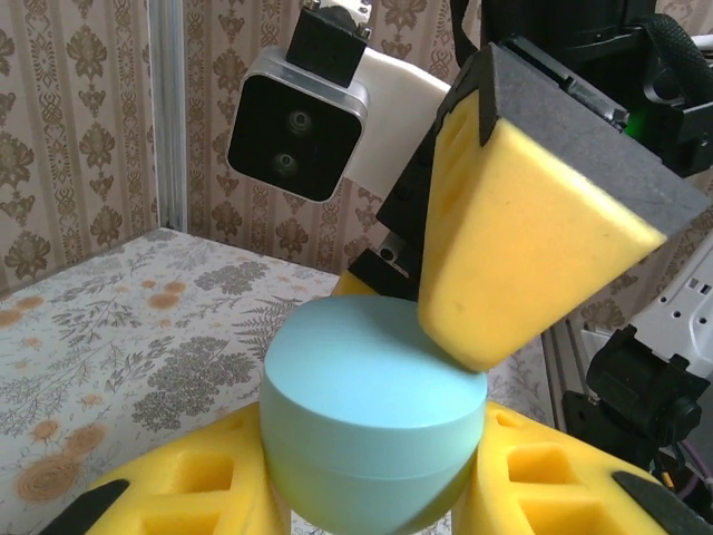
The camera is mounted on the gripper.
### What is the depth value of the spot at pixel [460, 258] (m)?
About 0.071 metres

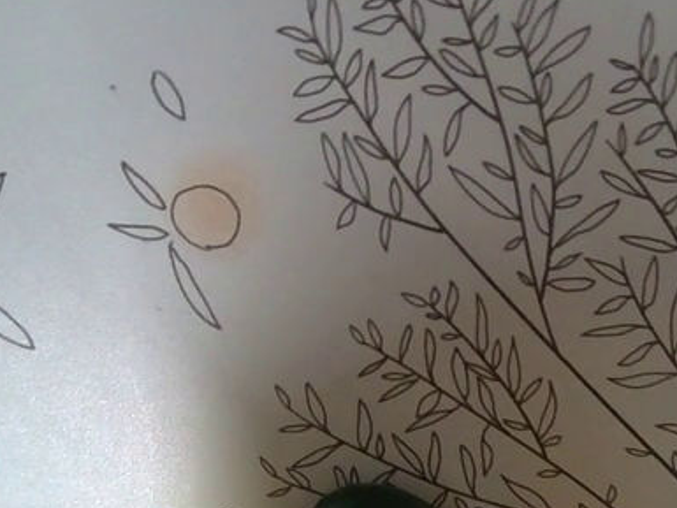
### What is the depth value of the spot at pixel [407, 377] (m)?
About 0.087 metres

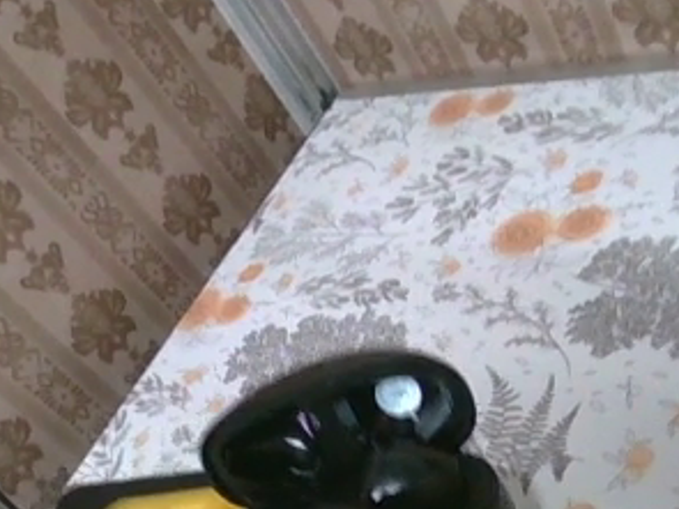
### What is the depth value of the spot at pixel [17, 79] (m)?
About 0.719 metres

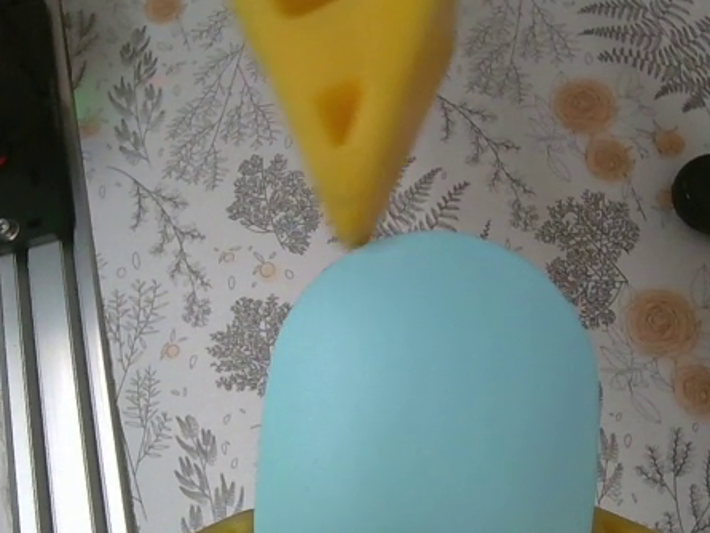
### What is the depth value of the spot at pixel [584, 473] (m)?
About 0.068 metres

